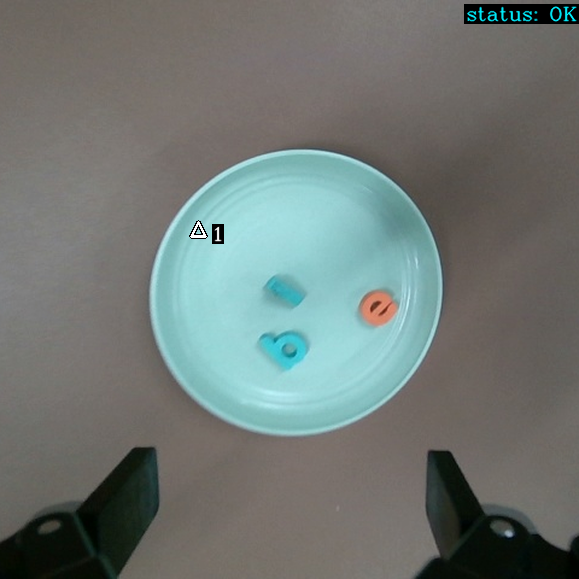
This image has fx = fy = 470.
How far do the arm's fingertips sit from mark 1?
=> 7.4 in
